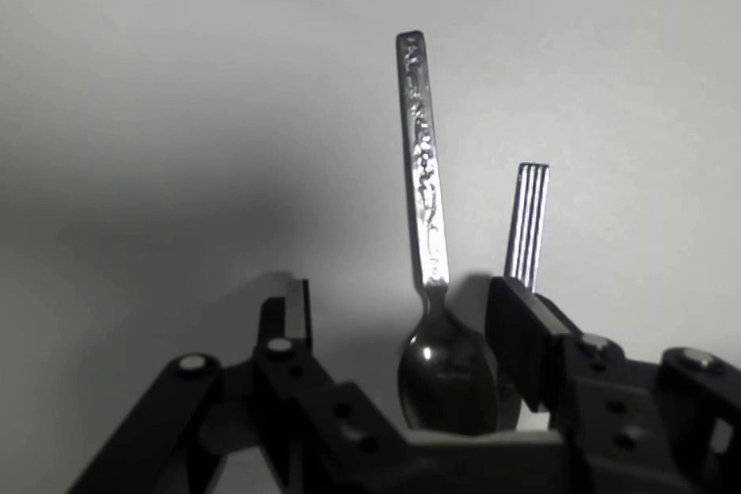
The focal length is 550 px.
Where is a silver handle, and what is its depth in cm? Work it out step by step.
Position in the image: (412, 63)
Opposite edges: (408, 32), (434, 286)
Size in pixels = √((434 − 408)² + (286 − 32)²) = 255 px
Real size ≈ 7.7 cm
Distance = focal length × real size / size in pixels = 550 × 7.7 / 255 = 16.6 cm
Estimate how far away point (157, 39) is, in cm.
16.6
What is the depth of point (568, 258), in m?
0.170
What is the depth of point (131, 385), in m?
0.176
